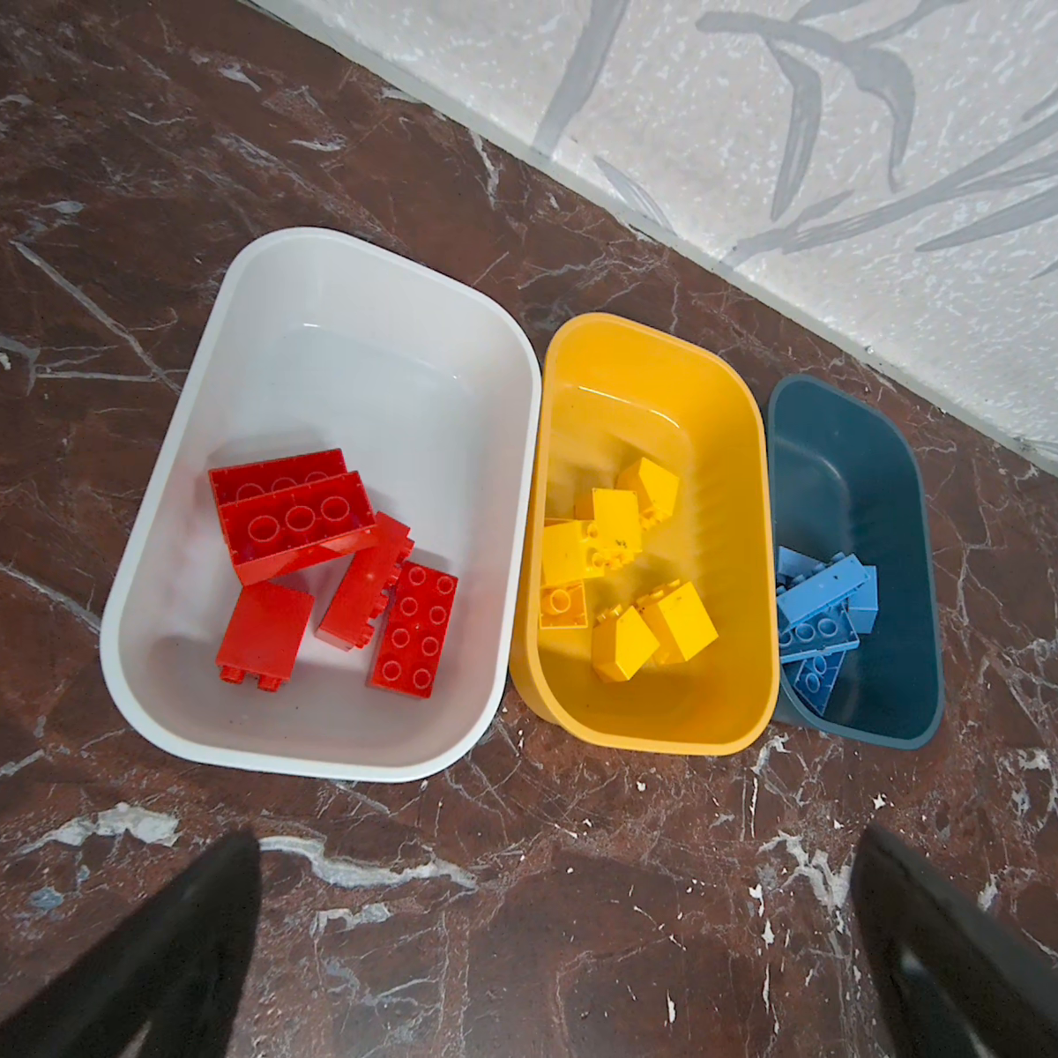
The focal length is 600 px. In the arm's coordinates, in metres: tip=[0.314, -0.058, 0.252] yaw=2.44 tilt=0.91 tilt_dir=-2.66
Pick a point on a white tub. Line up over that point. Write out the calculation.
White tub: at (355, 354)
Going straight down, the gripper lands at: (335, 800)
Error right in the picture ~ -0.017 m (as if seen from straight overhead; perspective puts the point's pixel right of the landing spot)
Error up in the picture ~ 0.234 m
Picture right, in the arm's axes = (cos(yaw), sin(yaw)) = (cos(2.44), sin(2.44)) = (-0.764, 0.645)
Picture up, in the arm's axes = (-sin(yaw), cos(yaw)) = (-0.645, -0.764)
Move = error right * picture right + error up * picture up = -0.017 * (-0.764, 0.645) + 0.234 * (-0.645, -0.764) = (-0.138, -0.190) m
New position = tip + move = (0.314, -0.058) + (-0.138, -0.190) = (0.176, -0.248) m
Length of the move = sqrt((-0.138)**2 + (-0.190)**2) = 0.235 m
Lined up to begin with (within 0.02 m)? 0.235 >= 0.02, so no
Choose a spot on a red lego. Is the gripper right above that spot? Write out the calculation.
Red lego: at (420, 614)
Going straight down, the gripper lands at: (335, 800)
Error right in the picture ~ 0.031 m
Error up in the picture ~ 0.086 m
Picture right, in the arm's axes = (cos(yaw), sin(yaw)) = (cos(2.44), sin(2.44)) = (-0.764, 0.645)
Picture up, in the arm's axes = (-sin(yaw), cos(yaw)) = (-0.645, -0.764)
Move = error right * picture right + error up * picture up = 0.031 * (-0.764, 0.645) + 0.086 * (-0.645, -0.764) = (-0.079, -0.046) m
New position = tip + move = (0.314, -0.058) + (-0.079, -0.046) = (0.235, -0.104) m
Length of the move = sqrt((-0.079)**2 + (-0.046)**2) = 0.091 m
Lined up (within 0.02 m)? 0.091 >= 0.02, so no
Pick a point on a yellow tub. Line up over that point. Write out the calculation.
Yellow tub: at (637, 394)
Going straight down, the gripper lands at: (335, 800)
Error right in the picture ~ 0.179 m
Error up in the picture ~ 0.253 m
Picture right, in the arm's axes = (cos(yaw), sin(yaw)) = (cos(2.44), sin(2.44)) = (-0.764, 0.645)
Picture up, in the arm's axes = (-sin(yaw), cos(yaw)) = (-0.645, -0.764)
Move = error right * picture right + error up * picture up = 0.179 * (-0.764, 0.645) + 0.253 * (-0.645, -0.764) = (-0.300, -0.078) m
New position = tip + move = (0.314, -0.058) + (-0.300, -0.078) = (0.014, -0.136) m
Length of the move = sqrt((-0.300)**2 + (-0.078)**2) = 0.310 m
Lined up to begin with (within 0.02 m)? 0.310 >= 0.02, so no
